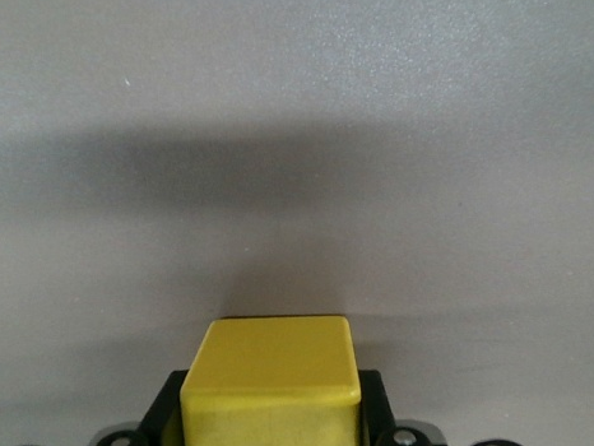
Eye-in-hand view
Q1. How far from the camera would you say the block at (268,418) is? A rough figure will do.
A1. 5 in

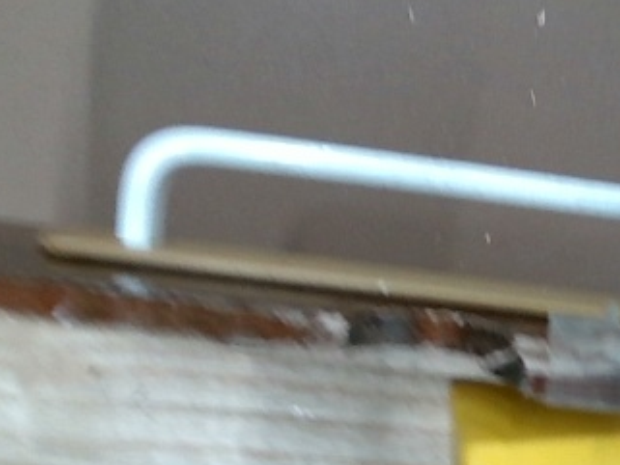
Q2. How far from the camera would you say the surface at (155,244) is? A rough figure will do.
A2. 8 in

